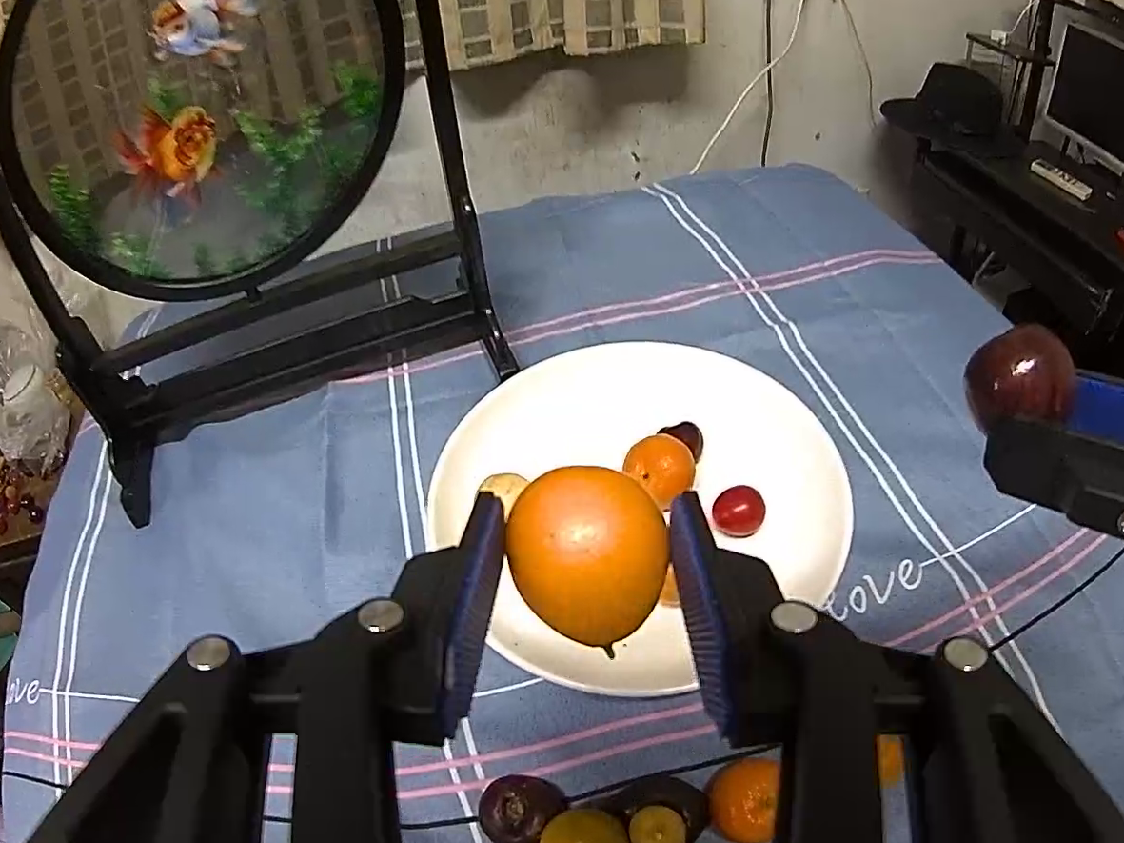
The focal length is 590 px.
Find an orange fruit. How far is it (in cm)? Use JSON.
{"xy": [587, 553], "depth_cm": 10.8}
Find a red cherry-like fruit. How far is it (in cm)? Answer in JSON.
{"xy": [739, 511], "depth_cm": 32.8}
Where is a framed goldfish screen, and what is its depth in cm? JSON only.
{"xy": [200, 82], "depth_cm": 28.1}
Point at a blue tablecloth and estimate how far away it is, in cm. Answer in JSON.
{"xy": [776, 287], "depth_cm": 49.7}
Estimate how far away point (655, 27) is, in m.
0.860
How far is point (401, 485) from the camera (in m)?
0.390
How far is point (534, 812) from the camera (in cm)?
21.7
